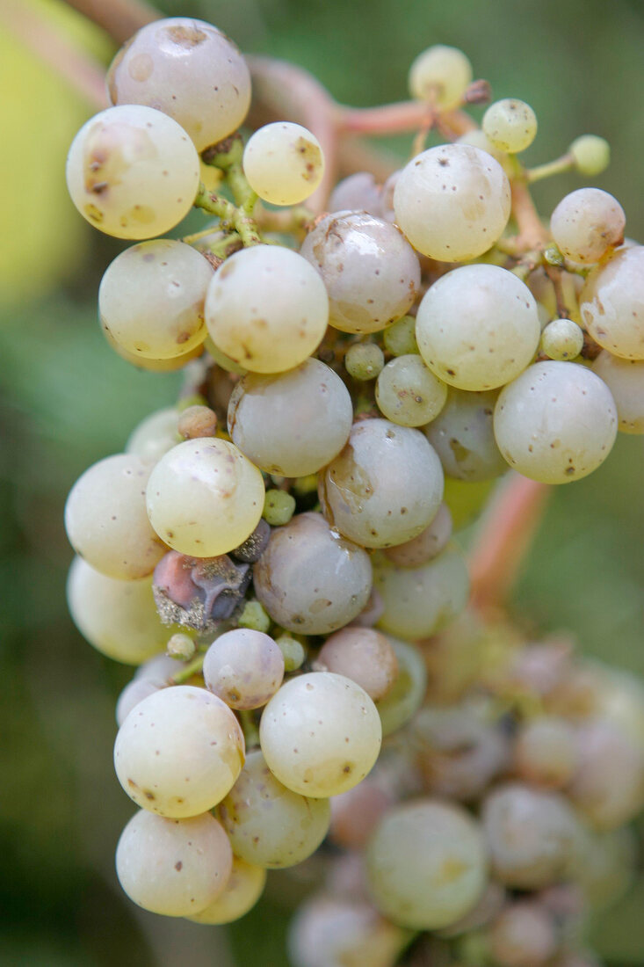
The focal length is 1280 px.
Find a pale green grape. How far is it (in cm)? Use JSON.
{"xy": [184, 77], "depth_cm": 13.0}
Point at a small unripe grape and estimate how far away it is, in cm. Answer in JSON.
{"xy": [284, 163], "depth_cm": 12.6}
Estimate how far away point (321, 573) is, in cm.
13.0
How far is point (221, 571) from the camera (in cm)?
13.0
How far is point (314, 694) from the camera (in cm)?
12.6
